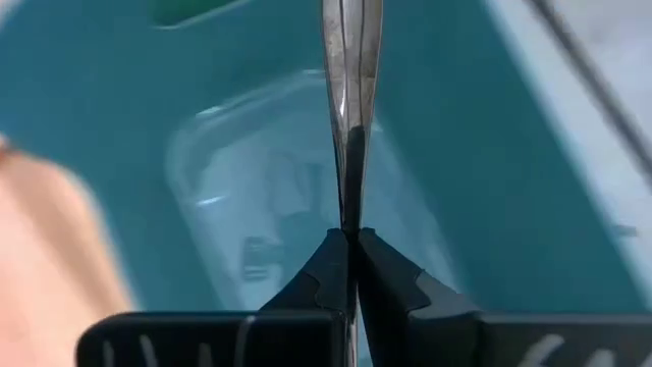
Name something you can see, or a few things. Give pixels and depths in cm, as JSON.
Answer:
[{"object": "thin dark fork", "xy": [349, 92], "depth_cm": 9.5}]

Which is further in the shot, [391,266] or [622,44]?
[622,44]

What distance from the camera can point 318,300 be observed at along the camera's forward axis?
62 mm

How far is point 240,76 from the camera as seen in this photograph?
0.699 ft

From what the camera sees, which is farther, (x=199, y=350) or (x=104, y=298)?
(x=104, y=298)

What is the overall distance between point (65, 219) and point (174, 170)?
0.08 meters

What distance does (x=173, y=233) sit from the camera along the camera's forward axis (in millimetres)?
204

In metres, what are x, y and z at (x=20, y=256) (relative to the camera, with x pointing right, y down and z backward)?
(-0.200, 0.047, -0.216)

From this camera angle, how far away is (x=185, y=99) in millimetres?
202

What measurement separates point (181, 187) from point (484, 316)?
22.0 centimetres

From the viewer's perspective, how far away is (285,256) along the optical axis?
0.23 meters

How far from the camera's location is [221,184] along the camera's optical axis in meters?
0.23

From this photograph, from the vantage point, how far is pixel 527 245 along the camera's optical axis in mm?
170

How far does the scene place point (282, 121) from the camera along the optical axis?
23.6 cm

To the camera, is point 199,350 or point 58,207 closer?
point 199,350

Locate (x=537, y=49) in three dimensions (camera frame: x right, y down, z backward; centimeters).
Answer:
(17.0, -10.8, -26.1)

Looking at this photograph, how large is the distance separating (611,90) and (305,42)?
0.25 metres

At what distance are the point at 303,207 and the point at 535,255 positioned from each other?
13.9 centimetres
